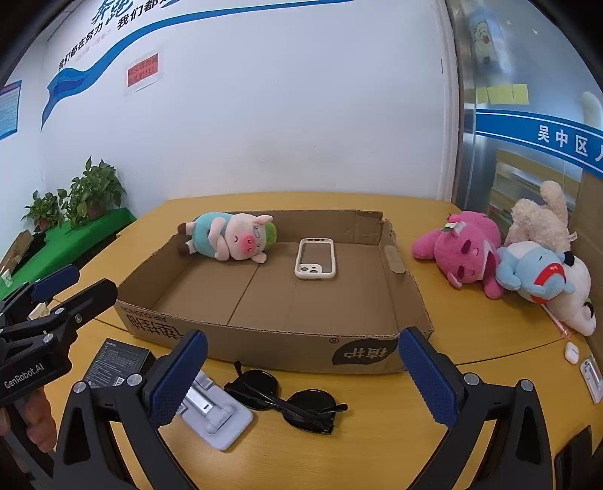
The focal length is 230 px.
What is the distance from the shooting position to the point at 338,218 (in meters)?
0.51

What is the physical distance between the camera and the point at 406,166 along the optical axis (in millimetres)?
820

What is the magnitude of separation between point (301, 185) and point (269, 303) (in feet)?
2.22

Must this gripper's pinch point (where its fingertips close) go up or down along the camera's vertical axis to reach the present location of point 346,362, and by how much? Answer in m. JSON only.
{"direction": "down", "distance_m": 0.075}

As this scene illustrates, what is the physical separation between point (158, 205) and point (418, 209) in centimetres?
122.6

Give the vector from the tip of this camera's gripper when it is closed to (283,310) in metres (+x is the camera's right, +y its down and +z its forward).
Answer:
(-0.029, 0.039, 0.224)

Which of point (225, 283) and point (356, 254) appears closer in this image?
point (225, 283)

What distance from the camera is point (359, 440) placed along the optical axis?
0.18m

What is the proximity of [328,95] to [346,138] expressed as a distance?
0.19m

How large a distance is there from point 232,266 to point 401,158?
30.28 inches

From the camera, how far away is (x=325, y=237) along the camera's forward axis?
20.86 inches

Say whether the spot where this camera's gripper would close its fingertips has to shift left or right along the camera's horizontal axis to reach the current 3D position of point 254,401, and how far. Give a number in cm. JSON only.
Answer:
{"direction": "left", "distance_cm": 5.4}

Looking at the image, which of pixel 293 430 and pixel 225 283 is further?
pixel 225 283

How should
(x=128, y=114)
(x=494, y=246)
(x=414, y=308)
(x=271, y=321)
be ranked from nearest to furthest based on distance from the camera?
(x=414, y=308) → (x=271, y=321) → (x=494, y=246) → (x=128, y=114)

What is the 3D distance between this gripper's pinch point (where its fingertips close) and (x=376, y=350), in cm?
13.0

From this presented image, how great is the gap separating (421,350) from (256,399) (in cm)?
20.7

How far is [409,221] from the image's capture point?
2.149 ft

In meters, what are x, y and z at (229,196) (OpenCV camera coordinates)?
(-0.314, -0.281, 0.942)

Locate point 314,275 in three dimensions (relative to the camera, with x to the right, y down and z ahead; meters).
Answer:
(0.023, 0.025, 0.410)

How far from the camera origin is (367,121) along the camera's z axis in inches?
29.30

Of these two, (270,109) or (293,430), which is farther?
(270,109)

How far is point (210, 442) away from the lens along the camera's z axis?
0.17 metres

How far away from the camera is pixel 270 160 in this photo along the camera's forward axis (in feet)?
2.87

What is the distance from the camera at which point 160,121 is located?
0.79 metres

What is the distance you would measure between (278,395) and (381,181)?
872mm

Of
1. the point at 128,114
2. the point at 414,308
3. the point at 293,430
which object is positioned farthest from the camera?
the point at 128,114

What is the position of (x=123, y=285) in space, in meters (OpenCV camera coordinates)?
(-0.286, 0.039, 0.288)
